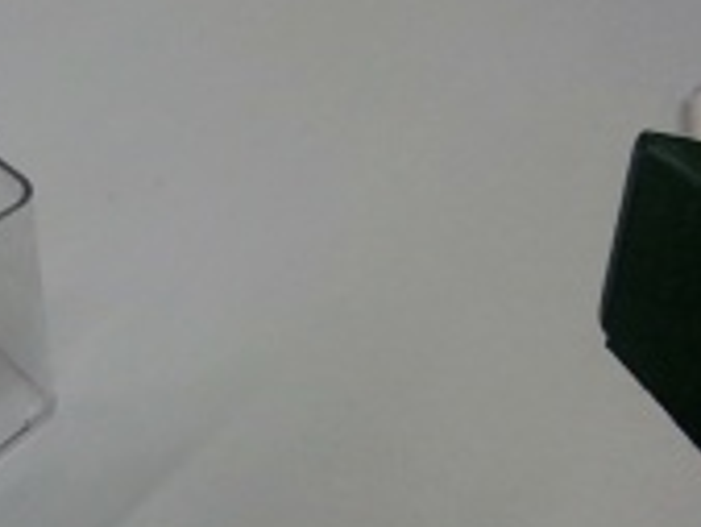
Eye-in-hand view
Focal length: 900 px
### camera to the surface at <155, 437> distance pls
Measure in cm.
26.3 cm, roughly.

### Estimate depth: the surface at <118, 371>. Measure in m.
I'd estimate 0.277 m.

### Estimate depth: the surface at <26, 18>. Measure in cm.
Maybe 40.7 cm.

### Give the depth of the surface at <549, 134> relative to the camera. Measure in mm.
It's roughly 395 mm from the lens.

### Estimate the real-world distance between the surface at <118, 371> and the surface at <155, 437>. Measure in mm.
I'd say 27 mm.

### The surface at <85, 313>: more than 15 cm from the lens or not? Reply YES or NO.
YES.

